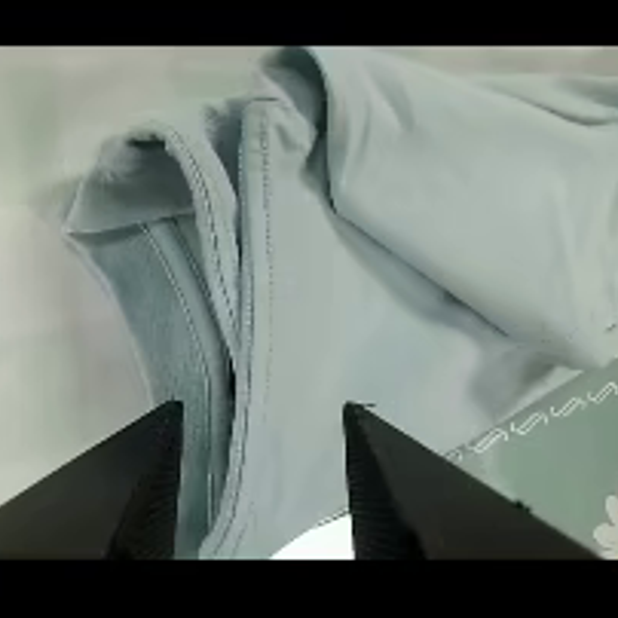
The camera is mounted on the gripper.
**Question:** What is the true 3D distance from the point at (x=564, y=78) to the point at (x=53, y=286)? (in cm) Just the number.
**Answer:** 26.4

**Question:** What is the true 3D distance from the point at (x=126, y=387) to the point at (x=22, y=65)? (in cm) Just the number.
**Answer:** 10.3

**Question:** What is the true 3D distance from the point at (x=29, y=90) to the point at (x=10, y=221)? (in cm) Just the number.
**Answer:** 3.8

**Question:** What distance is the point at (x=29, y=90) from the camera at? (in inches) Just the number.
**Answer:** 8.2

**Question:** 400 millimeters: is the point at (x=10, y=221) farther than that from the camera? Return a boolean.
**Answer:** False

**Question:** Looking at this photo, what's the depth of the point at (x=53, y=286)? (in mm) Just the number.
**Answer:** 219

